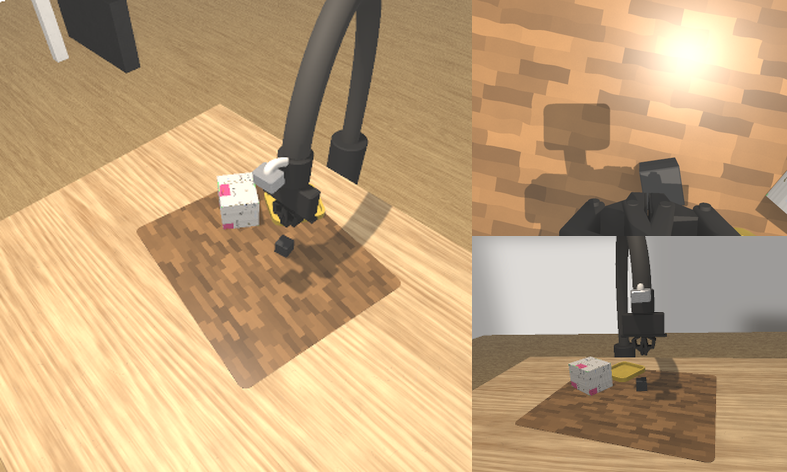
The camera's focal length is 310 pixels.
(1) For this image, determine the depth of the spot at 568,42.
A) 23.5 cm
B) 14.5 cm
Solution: A
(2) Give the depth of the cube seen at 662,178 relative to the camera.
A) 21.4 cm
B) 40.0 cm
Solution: A
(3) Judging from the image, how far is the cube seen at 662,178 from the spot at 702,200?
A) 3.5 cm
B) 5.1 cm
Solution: B
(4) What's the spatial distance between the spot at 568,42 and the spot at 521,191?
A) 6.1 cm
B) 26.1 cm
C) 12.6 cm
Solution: C
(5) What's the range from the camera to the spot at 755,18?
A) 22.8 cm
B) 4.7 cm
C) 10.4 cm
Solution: A
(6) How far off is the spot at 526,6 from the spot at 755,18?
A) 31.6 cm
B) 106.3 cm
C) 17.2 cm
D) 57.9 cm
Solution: C
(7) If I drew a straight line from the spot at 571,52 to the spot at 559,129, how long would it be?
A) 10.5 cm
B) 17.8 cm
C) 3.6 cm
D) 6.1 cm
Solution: D
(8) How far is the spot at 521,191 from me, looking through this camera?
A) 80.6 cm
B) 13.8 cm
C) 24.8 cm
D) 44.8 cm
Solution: C
